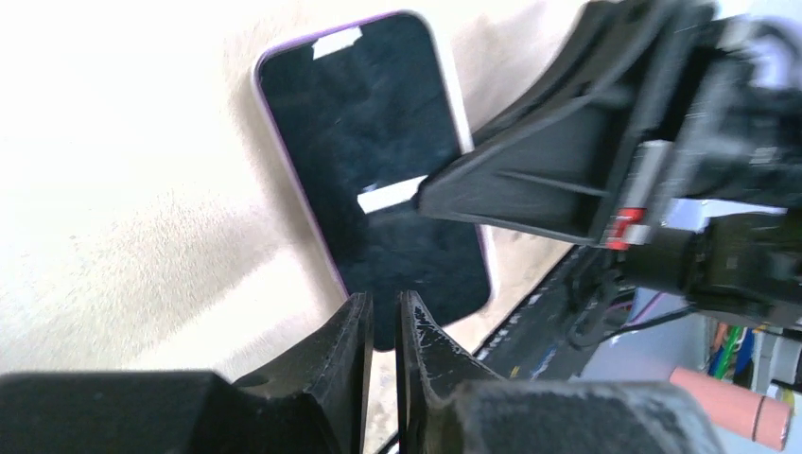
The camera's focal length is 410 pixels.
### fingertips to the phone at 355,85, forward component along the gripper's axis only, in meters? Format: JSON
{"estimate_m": 0.065}

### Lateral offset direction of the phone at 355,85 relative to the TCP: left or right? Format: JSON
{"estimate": "left"}

